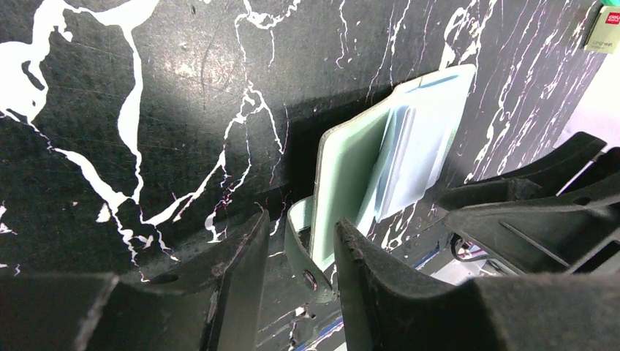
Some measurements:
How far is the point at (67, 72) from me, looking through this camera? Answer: 8.8 centimeters
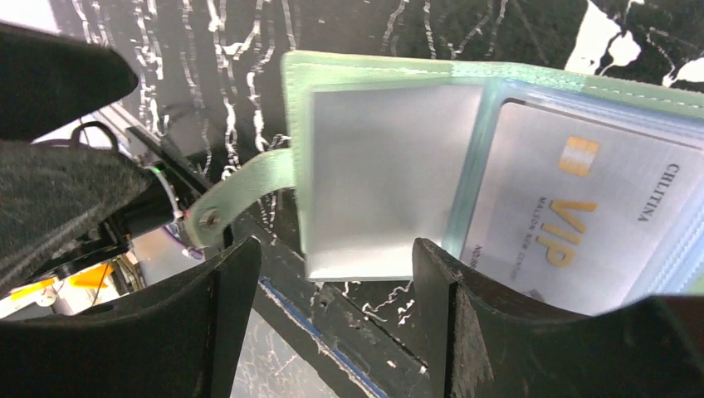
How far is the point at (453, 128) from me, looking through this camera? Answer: 13.3 centimeters
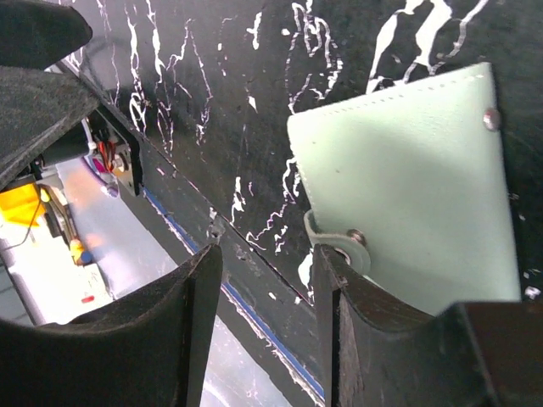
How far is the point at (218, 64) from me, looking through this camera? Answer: 20.1 centimeters
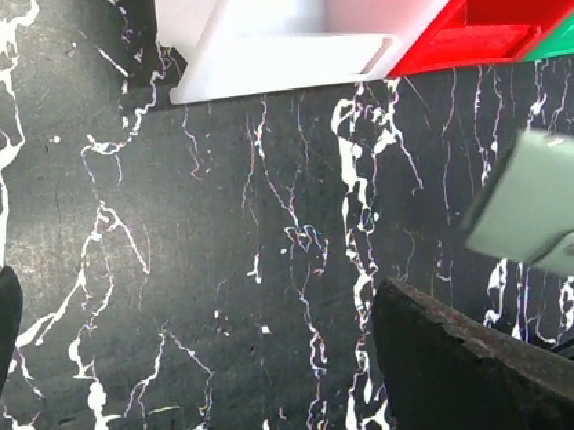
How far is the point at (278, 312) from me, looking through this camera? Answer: 32.7 centimeters
